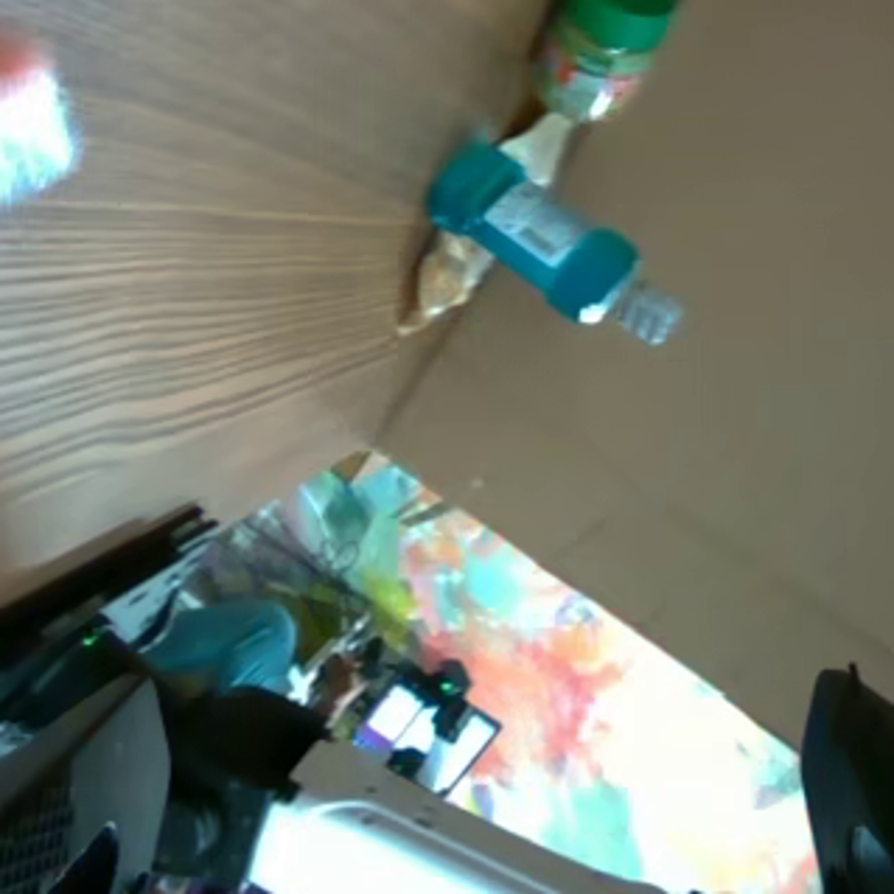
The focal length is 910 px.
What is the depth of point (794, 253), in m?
0.805
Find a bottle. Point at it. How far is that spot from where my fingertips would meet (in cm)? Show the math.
Where the fingertips would meet: at (480, 718), depth: about 9.5 cm
Bottle: at (573, 256), depth: about 57.0 cm
Forward = object depth - fingertip depth = 57.0 - 9.5 = 47.5 cm
Right of the fingertips: about 5.3 cm
Down from the fingertips: about -12.2 cm
Distance = sqrt(forward^2 + right^2 + down^2) = sqrt(47.5^2 + 5.3^2 + (-12.2)^2) = 49.3 cm
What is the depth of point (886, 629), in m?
0.827
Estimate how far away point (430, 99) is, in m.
0.452
